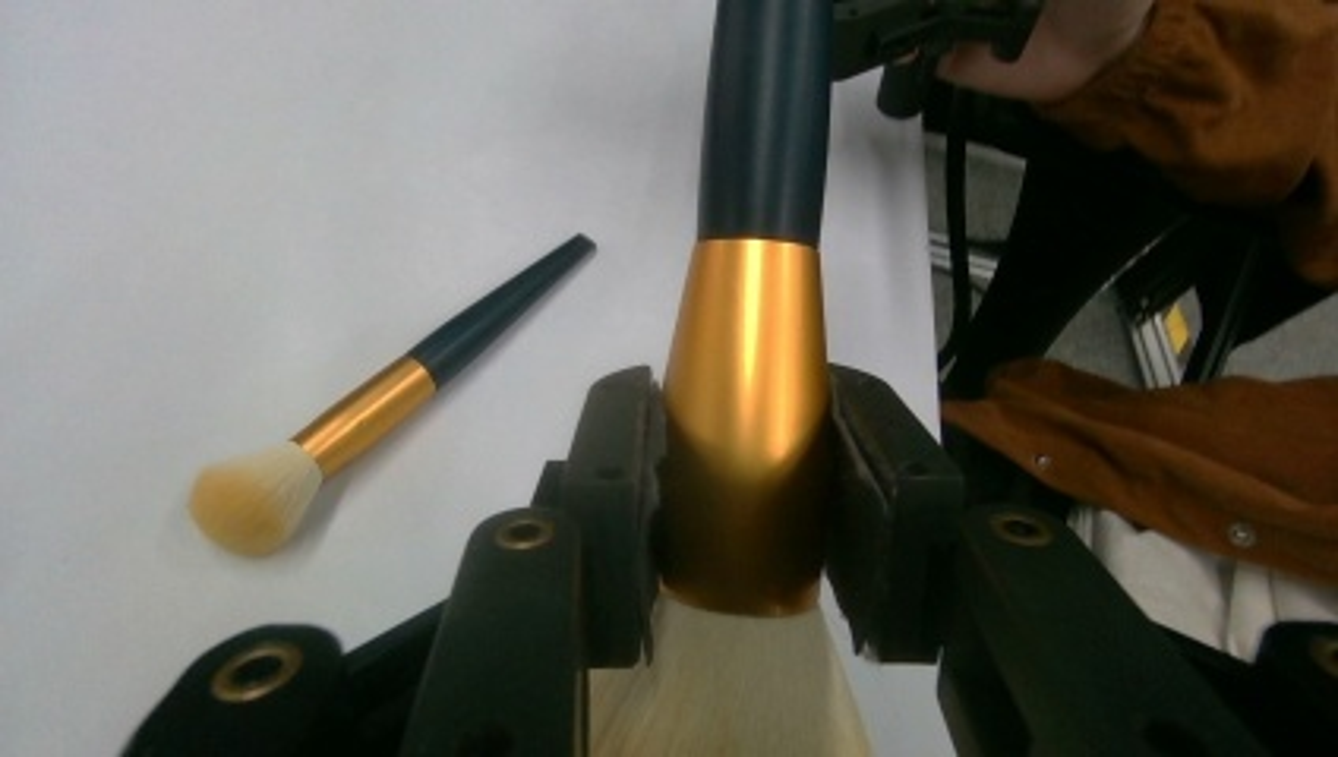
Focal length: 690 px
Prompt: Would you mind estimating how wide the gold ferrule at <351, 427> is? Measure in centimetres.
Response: Looks like 1.6cm.

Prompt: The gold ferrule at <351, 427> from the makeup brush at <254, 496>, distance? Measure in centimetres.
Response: Just about 3.4cm.

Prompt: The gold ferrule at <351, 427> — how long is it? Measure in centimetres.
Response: It's about 4.3cm long.

